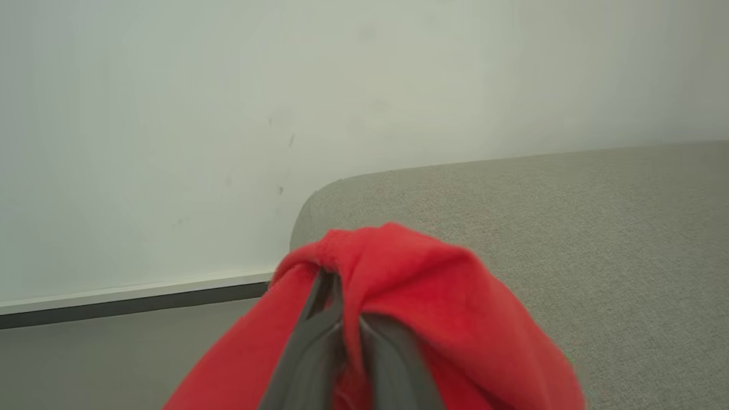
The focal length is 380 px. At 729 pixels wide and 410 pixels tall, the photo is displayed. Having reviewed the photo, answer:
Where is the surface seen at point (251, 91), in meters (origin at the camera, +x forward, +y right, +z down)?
(0.614, -0.178, -0.178)

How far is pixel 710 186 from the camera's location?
47.0cm

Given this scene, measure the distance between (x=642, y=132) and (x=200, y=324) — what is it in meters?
0.964

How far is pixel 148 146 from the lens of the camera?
2.061 ft

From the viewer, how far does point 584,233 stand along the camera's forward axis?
0.388m

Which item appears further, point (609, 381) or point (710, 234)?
point (710, 234)

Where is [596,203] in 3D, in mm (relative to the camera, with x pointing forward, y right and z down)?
(444, 279, -3)

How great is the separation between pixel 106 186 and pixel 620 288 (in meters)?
0.755

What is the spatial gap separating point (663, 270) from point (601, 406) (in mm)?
173

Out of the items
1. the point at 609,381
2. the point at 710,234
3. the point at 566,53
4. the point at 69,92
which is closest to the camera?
the point at 609,381

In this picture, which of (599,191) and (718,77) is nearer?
(599,191)

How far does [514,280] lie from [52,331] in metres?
0.891

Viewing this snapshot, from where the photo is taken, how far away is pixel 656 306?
29.4 cm

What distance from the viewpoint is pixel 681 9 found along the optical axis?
0.636 meters

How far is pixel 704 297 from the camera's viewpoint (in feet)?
0.975

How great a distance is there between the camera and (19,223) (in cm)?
65.0

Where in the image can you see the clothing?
(459, 331)

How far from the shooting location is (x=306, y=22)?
1.914 feet
